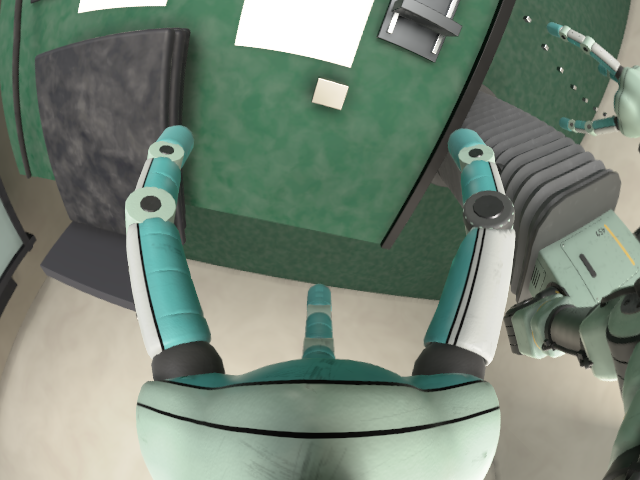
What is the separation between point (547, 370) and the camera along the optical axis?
1055mm

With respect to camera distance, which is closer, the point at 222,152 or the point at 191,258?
the point at 222,152

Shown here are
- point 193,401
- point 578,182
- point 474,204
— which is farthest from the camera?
point 578,182

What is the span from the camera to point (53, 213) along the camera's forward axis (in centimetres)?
116.4

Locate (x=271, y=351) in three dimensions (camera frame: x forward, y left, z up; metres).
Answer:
(1.526, 0.325, -0.747)

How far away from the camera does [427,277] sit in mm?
2007

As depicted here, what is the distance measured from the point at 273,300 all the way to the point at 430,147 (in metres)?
1.605

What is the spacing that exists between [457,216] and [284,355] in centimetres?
152.1

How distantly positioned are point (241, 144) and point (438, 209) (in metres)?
1.397

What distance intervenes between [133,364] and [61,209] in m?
1.446

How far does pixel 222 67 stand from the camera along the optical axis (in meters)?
0.367

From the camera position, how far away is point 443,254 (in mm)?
1808

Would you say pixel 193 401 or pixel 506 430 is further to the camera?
pixel 506 430

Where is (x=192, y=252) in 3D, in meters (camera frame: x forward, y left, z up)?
(1.787, 1.010, -0.099)

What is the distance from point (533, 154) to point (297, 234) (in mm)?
1427

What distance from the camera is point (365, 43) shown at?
34.3 cm

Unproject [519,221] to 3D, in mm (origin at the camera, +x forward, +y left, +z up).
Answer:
(419, -436, 40)

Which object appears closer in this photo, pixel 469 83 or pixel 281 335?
pixel 469 83

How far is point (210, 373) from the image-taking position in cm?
4.4

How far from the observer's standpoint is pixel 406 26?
30.3cm

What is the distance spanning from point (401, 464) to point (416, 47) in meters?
0.513

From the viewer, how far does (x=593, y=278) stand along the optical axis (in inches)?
10.35

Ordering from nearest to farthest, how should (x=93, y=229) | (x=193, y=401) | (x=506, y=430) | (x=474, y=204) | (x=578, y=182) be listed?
(x=193, y=401)
(x=474, y=204)
(x=578, y=182)
(x=93, y=229)
(x=506, y=430)
